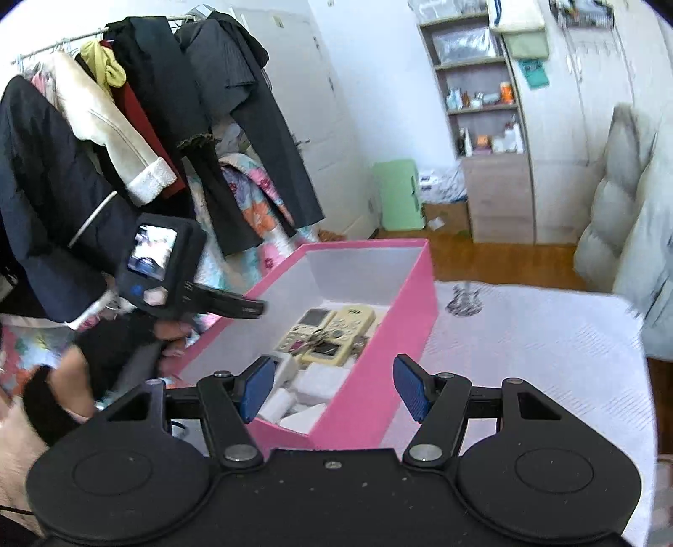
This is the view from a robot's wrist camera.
How far apart are the surface at [162, 406] and the surface at [193, 313] in real space, point to point? Give it in m. Just the number. 0.21
What's the depth of the surface at [556, 125] in this frame? Give it in m. Just the number. 1.27
The surface at [162, 406] is how far from the camera? Give it in m. Just the number. 0.07
Say the depth of the surface at [296, 233]. Give it in m. Just the number. 1.38
how far apart the surface at [486, 242] and the surface at [396, 195]
Give it in m. Just the number. 0.89
distance camera the surface at [486, 242]
Give it in m. Just the number. 2.03
